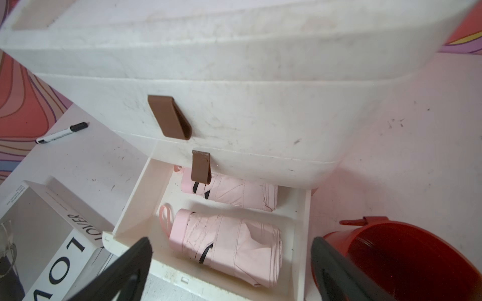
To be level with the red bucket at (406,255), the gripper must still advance 4.8 cm.
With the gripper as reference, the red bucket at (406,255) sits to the right.
